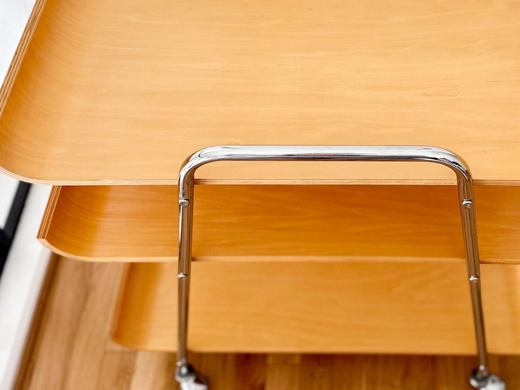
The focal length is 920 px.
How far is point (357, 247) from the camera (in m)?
1.143
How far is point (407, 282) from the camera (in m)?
1.368
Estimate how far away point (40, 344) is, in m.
1.429
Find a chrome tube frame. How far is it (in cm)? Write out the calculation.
Position in the image: (332, 153)
Opposite edges: (181, 228), (477, 248)
Span in the image = sqrt((477 - 181)^2 + (248 - 228)^2) = 297 px
True span ≈ 32.7 cm
Distance from the camera = focal length * true span / span in the image = 920 * 32.7 / 297 = 101.3 cm
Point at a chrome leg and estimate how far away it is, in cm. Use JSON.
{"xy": [471, 247], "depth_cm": 107.7}
